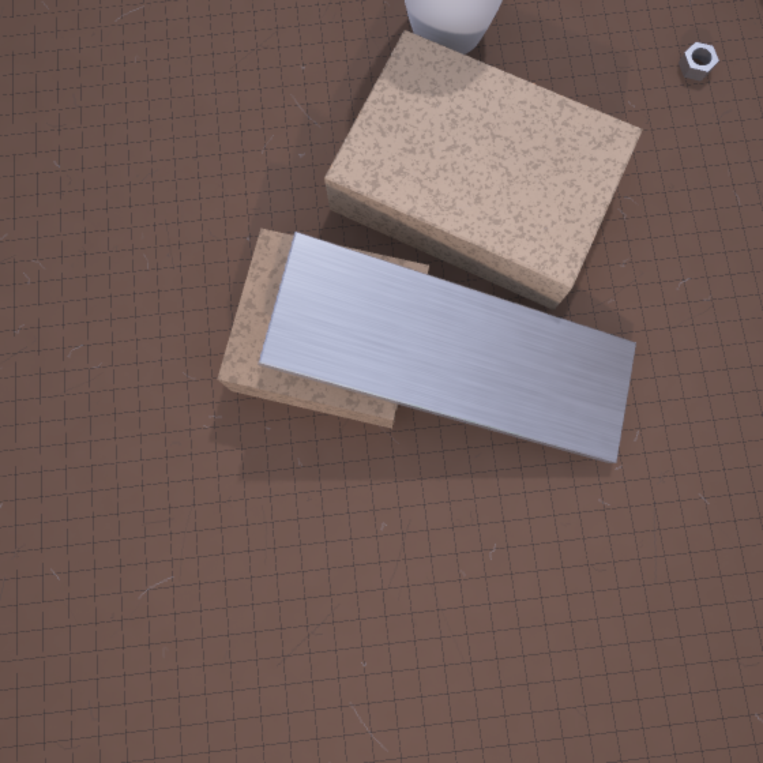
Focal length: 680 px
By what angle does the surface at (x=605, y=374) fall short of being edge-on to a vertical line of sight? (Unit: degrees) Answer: 75 deg
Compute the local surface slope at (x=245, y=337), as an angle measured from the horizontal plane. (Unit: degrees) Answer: 0 deg
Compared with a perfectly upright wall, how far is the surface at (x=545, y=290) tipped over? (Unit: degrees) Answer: 0 deg
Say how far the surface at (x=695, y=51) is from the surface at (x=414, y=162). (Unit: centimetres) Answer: 14.1 cm
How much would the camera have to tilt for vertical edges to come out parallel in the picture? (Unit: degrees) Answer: 79 deg
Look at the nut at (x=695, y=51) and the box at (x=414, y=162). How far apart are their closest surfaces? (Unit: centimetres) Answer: 5.2 cm
